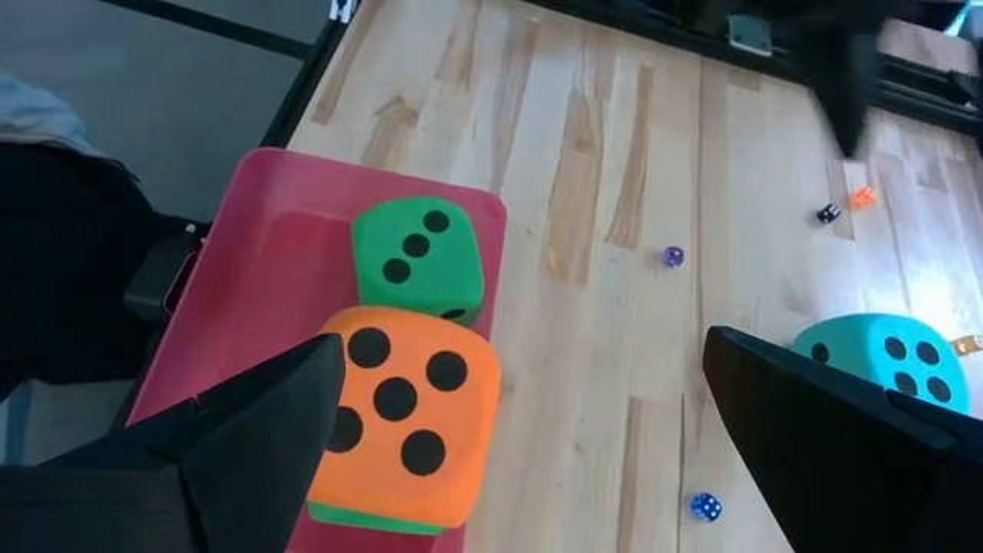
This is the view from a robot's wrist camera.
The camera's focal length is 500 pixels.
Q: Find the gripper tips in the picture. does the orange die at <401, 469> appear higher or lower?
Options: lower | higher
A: lower
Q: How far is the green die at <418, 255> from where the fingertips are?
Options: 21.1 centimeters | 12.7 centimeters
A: 21.1 centimeters
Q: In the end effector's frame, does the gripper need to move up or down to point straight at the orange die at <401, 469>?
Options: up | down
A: down
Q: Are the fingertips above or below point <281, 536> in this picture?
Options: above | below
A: above
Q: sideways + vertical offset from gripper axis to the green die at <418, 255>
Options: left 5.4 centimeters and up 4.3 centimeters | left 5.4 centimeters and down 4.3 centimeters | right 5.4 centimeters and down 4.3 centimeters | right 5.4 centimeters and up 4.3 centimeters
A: left 5.4 centimeters and down 4.3 centimeters
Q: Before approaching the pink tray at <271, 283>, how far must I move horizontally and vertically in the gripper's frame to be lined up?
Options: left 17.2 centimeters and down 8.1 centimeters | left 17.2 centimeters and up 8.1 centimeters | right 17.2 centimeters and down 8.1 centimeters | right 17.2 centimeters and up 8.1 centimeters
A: left 17.2 centimeters and down 8.1 centimeters
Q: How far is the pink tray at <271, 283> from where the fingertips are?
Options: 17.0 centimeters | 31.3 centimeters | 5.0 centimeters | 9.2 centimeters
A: 31.3 centimeters
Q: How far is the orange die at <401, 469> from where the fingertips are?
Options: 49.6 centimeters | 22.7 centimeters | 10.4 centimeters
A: 10.4 centimeters
